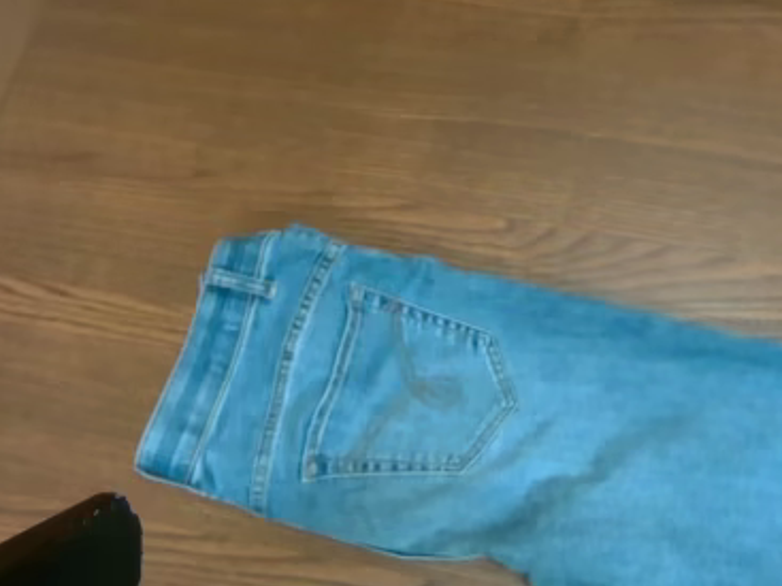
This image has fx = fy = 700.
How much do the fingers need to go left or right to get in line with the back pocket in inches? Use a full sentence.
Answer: The lateral offset of the back pocket from the gripper fingertips is 1.6 in left.
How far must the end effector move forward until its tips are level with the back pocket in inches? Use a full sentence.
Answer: The forward distance from the fingertips along the approach axis to the back pocket is 13.8 in.
